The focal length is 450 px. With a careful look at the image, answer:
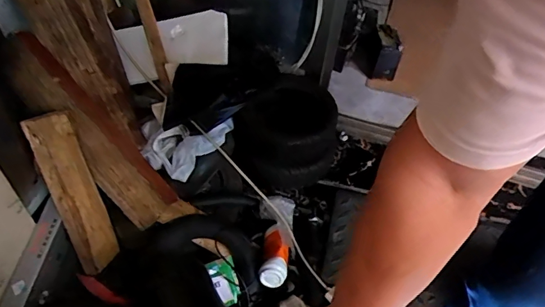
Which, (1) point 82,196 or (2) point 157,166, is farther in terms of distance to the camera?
(2) point 157,166

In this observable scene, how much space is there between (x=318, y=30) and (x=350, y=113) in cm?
35.9

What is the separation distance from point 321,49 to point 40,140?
2.278 feet

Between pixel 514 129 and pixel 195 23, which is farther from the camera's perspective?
pixel 195 23

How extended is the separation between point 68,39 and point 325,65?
62.2cm

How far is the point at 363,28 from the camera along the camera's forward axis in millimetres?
1546

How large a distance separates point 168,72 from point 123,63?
10.7 centimetres

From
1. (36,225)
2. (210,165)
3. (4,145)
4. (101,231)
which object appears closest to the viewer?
(4,145)

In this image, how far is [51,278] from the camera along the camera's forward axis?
0.93m

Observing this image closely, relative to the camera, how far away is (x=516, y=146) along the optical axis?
10.92 inches

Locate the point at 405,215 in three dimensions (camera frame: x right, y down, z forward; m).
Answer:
(0.107, 0.050, 0.359)

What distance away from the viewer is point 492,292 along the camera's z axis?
0.52 meters

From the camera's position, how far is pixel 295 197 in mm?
1202

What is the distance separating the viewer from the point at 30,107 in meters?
0.89

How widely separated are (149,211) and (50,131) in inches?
9.68

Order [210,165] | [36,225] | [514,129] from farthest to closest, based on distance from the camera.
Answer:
[210,165] → [36,225] → [514,129]

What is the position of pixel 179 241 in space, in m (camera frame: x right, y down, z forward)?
(-0.208, 0.197, 0.998)

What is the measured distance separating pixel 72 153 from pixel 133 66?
274 mm

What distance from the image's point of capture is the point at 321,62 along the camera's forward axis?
1.19m

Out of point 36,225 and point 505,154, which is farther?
point 36,225

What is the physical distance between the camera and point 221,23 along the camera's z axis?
1.11 m

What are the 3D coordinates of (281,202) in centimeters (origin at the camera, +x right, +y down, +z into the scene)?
(2.1, 11.9, 108.7)

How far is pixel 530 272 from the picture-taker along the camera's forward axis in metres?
0.49
